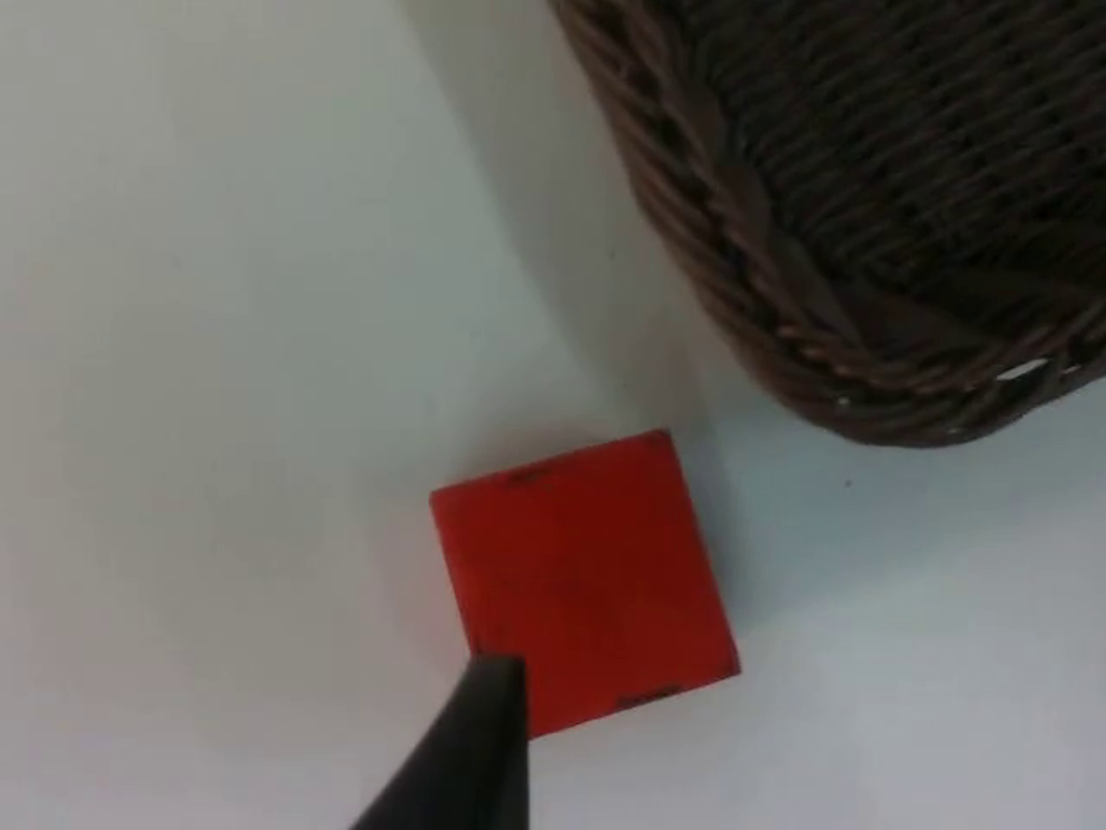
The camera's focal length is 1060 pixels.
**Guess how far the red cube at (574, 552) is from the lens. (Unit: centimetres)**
Close to 20.2 centimetres.

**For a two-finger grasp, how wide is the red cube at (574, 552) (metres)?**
I'd put it at 0.047 metres.

